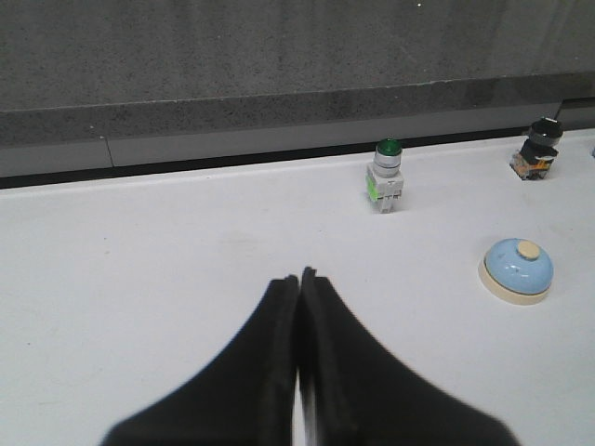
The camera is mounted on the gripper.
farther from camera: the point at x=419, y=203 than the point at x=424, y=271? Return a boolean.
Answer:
true
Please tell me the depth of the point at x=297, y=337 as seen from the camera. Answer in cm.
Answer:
10.2 centimetres
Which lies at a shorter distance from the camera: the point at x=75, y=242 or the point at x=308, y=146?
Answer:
the point at x=75, y=242
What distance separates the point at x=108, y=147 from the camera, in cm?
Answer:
50.2 centimetres
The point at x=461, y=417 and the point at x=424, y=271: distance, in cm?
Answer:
40.2 centimetres
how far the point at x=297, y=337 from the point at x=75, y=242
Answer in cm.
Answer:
41.2 centimetres
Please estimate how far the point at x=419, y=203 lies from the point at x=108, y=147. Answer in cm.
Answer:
35.2 centimetres
